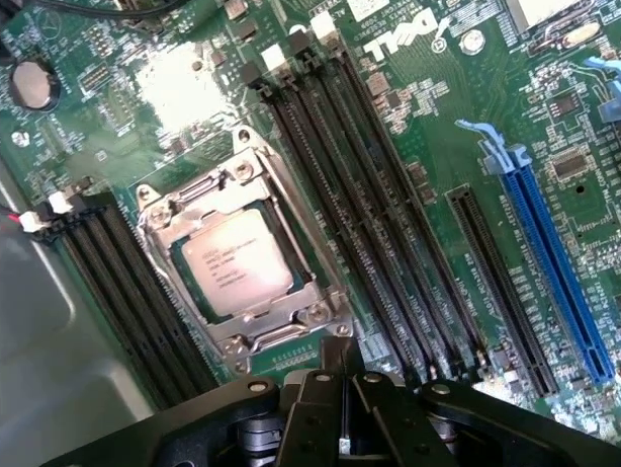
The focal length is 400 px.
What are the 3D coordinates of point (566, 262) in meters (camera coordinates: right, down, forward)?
(0.094, 0.011, 0.145)

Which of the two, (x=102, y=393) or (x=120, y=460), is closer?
(x=120, y=460)

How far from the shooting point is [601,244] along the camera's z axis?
0.15m

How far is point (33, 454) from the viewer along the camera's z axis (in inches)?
6.34

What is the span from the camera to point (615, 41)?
137 millimetres

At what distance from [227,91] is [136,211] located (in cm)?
7.2

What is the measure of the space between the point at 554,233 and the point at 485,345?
5.5 centimetres

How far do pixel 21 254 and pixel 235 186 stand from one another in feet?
0.37

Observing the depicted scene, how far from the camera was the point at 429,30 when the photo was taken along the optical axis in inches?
5.80

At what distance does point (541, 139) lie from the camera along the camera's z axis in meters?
0.15

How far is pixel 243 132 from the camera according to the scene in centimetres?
17.0

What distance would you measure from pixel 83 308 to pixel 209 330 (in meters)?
0.07

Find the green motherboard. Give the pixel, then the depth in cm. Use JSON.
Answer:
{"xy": [429, 104], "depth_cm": 15.3}

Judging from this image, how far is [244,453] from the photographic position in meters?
0.10

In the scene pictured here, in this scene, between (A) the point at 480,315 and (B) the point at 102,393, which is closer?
(A) the point at 480,315

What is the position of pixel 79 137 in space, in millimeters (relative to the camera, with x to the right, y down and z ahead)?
(-110, -46, 187)

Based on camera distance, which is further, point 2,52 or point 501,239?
point 2,52

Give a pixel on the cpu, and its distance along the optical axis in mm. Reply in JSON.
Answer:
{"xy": [236, 261], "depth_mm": 175}

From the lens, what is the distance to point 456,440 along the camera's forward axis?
0.10m
